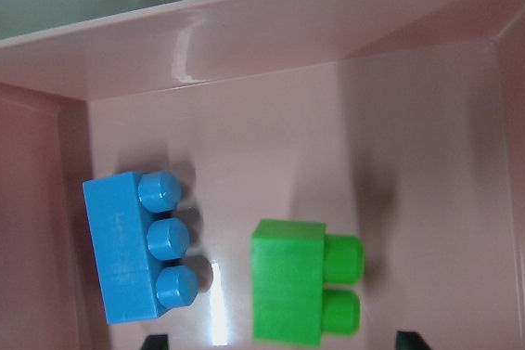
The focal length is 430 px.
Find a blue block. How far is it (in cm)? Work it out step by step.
Position in the image: (134, 239)
Opposite edges: (128, 173), (155, 317)
Size in pixels = sqrt((155 - 128)^2 + (317 - 173)^2) = 147 px
Actual size ≈ 9.3 cm
Depth = focal length * actual size / size in pixels = 430 * 9.3 / 147 = 27.2 cm
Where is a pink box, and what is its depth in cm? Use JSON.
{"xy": [367, 103], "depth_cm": 27.2}
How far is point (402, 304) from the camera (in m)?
0.271
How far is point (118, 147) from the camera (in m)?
0.314
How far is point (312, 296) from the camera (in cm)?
22.9
